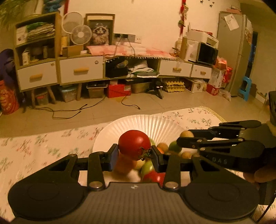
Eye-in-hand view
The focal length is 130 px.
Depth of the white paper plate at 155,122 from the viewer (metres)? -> 0.305 metres
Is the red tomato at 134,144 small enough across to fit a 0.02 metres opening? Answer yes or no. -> No
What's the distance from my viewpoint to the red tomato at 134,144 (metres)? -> 0.139 metres
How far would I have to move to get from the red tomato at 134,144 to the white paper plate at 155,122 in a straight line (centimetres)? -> 17.4 centimetres
